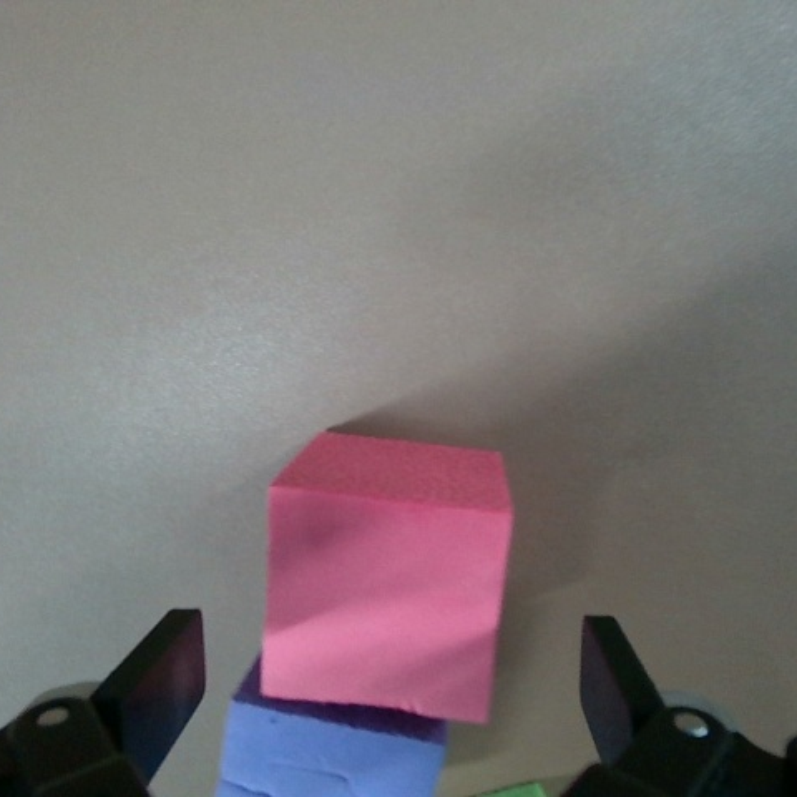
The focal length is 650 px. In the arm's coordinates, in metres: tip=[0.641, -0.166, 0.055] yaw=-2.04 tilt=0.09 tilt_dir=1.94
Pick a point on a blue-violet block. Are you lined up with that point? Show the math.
Blue-violet block: at (339, 756)
Where the gripper would land: (393, 648)
Error right in the picture: about -0.016 m
Error up in the picture: about -0.033 m
Picture right, in the arm's axes = (cos(yaw), sin(yaw)) = (cos(-2.04), sin(-2.04)) = (-0.452, -0.892)
Picture up, in the arm's axes = (-sin(yaw), cos(yaw)) = (0.892, -0.452)
Move = error right * picture right + error up * picture up = -0.016 * (-0.452, -0.892) + (-0.033) * (0.892, -0.452) = (-0.022, 0.029) m
New position = tip + move = (0.641, -0.166) + (-0.022, 0.029) = (0.619, -0.137) m
Distance to move = sqrt((-0.022)^2 + 0.029^2) = 0.036 m
Lined up (within 0.02 m)? 0.036 >= 0.02, so no
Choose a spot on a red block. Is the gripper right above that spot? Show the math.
Red block: at (389, 573)
Where the gripper would land: (393, 648)
Error right in the picture: about -0.001 m
Error up in the picture: about 0.021 m
Picture right, in the arm's axes = (cos(yaw), sin(yaw)) = (cos(-2.04), sin(-2.04)) = (-0.452, -0.892)
Picture up, in the arm's axes = (-sin(yaw), cos(yaw)) = (0.892, -0.452)
Move = error right * picture right + error up * picture up = -0.001 * (-0.452, -0.892) + 0.021 * (0.892, -0.452) = (0.019, -0.009) m
New position = tip + move = (0.641, -0.166) + (0.019, -0.009) = (0.660, -0.175) m
Distance to move = sqrt(0.019^2 + (-0.009)^2) = 0.021 m
Lined up (within 0.02 m)? 0.021 >= 0.02, so no
